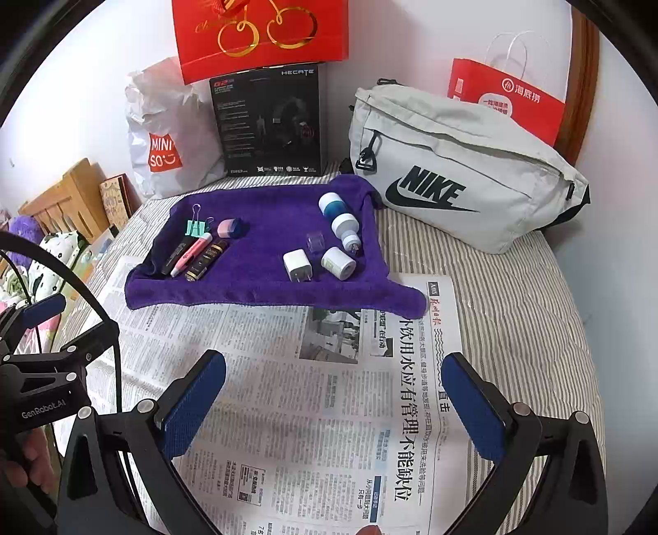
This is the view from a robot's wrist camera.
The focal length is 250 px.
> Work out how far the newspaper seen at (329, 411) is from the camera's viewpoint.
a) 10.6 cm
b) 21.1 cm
b
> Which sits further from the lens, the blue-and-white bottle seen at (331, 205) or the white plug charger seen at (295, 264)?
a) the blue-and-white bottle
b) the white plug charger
a
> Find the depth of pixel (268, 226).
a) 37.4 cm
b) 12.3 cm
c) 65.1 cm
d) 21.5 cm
a
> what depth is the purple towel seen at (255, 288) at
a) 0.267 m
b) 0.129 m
a
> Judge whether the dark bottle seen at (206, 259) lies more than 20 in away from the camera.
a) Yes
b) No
b
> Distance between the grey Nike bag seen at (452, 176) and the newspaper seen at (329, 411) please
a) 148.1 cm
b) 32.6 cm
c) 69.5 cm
b
